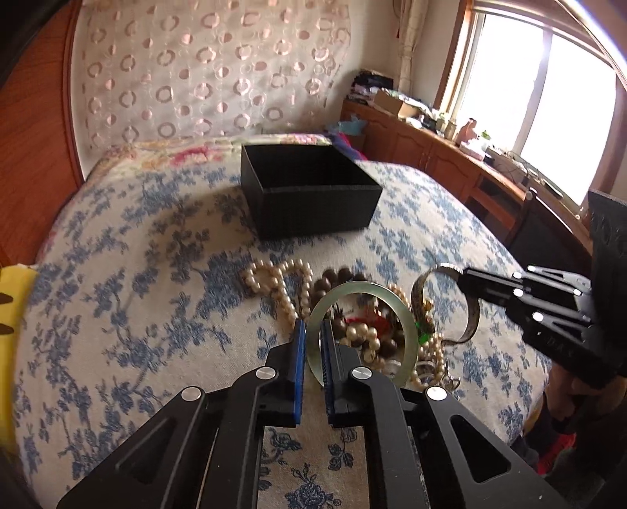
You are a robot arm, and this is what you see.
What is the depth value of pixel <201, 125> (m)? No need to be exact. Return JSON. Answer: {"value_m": 1.61}
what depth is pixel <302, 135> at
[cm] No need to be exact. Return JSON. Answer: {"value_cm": 138}
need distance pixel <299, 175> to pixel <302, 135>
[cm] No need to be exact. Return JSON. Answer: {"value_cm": 128}
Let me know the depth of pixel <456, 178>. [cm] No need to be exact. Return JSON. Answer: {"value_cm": 119}
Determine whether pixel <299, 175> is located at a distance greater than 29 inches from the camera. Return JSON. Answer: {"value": false}
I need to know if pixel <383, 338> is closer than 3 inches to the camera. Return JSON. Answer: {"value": false}
